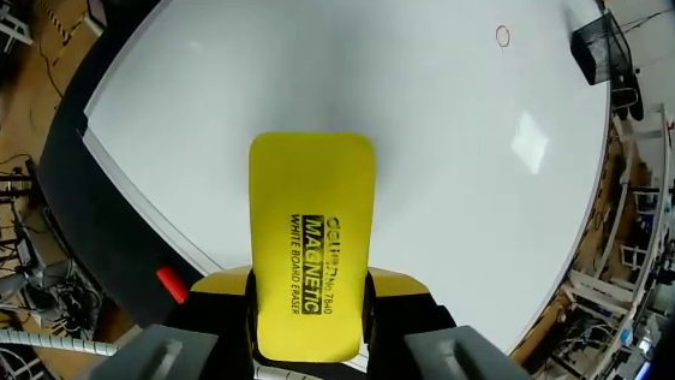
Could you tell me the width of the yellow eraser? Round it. 5 centimeters
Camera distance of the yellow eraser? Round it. 10 centimeters
